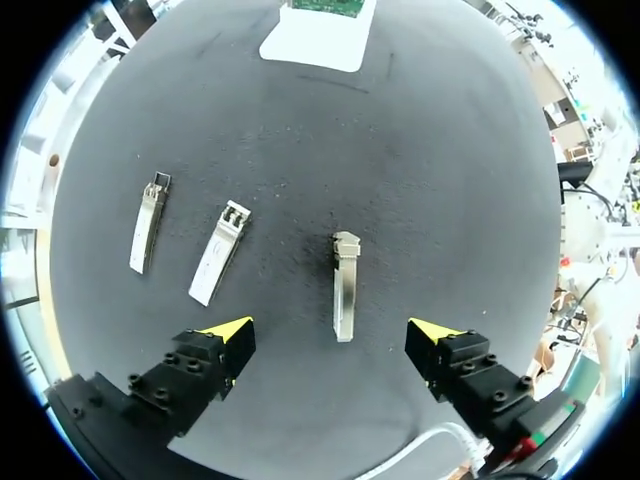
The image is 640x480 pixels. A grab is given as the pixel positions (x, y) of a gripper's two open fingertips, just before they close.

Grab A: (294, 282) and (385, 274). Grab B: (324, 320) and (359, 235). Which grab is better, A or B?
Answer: A

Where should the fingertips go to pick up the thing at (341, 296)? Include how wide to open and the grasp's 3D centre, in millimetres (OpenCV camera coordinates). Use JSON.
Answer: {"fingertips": [[313, 284], [368, 288]], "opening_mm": 31, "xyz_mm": [6, 23, 114]}

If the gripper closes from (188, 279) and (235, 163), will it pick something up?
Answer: No

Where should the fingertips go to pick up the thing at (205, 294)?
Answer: [[195, 238], [246, 271]]

